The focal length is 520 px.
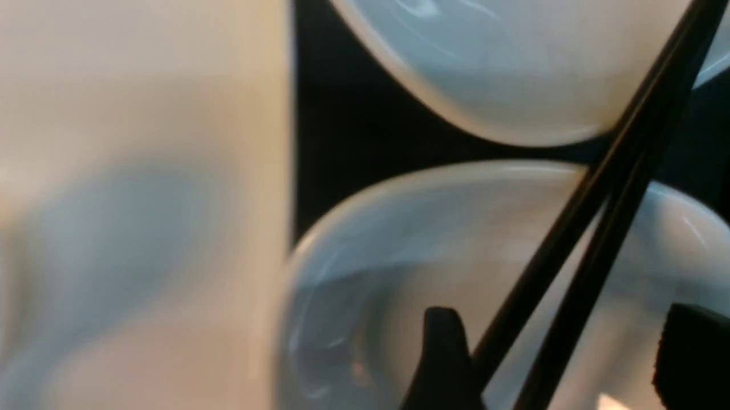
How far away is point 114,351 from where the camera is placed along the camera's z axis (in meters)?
0.166

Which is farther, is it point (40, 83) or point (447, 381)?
point (40, 83)

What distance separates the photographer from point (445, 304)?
15.6 centimetres

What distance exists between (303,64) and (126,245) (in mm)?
76

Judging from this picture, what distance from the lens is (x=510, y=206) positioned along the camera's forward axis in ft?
0.468

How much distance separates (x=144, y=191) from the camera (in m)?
0.149

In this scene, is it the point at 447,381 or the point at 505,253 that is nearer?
the point at 447,381

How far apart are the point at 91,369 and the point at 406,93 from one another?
5.26 inches

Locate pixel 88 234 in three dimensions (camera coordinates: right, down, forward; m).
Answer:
(-0.085, 0.006, 0.153)

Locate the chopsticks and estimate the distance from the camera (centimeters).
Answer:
(627,142), 13.4 centimeters

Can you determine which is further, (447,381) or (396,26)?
(396,26)

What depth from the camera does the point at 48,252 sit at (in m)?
0.155

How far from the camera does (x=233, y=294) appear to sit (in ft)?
0.527

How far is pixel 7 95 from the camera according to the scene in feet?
0.460

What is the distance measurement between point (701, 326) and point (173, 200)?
13.4 centimetres

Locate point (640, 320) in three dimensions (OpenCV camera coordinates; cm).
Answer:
(7.7, 3.1, 15.1)

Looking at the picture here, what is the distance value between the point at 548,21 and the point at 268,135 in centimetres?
8.0

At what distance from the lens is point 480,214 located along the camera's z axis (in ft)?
0.474
